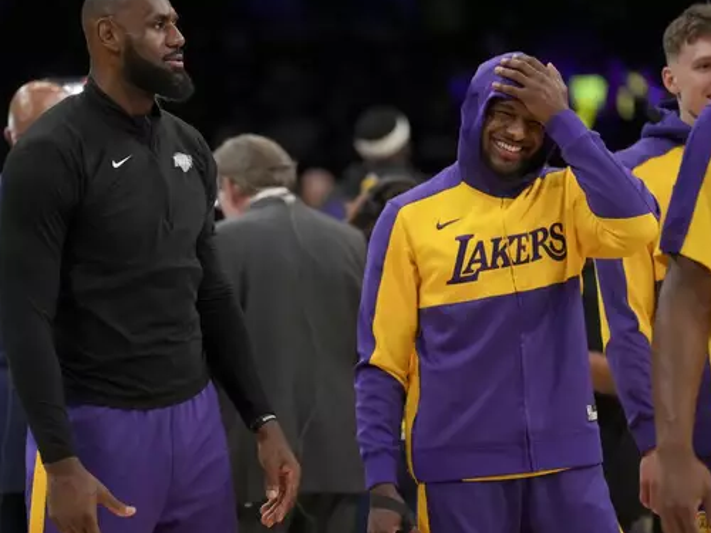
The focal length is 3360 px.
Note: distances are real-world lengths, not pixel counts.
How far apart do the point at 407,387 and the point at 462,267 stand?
369 millimetres

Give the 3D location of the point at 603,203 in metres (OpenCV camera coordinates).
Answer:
(0.49, -0.12, 6.63)

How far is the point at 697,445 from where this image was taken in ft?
24.2

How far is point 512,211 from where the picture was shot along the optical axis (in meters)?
6.85

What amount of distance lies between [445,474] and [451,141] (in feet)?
53.6

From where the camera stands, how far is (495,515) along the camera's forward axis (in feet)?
21.7

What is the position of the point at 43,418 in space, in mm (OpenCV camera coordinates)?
(-554, 270, 5960)

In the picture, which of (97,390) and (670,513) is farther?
(97,390)

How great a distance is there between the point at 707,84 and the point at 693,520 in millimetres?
3354

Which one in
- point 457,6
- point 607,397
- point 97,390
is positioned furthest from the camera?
point 457,6

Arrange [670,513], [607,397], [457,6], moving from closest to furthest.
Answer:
[670,513] < [607,397] < [457,6]

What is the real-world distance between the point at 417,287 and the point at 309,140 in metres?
16.9

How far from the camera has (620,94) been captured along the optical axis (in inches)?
872

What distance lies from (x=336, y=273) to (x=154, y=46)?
11.6 feet

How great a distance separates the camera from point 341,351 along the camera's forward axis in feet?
33.0

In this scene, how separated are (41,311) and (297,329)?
151 inches

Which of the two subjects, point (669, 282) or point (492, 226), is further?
point (492, 226)

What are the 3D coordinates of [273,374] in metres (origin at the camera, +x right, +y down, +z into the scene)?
(-0.24, 0.32, 9.83)

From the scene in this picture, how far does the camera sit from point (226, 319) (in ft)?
22.4

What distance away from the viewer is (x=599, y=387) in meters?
9.12

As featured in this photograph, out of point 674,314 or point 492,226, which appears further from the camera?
point 492,226

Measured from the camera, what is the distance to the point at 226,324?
6.83m

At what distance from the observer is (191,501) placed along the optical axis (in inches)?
251
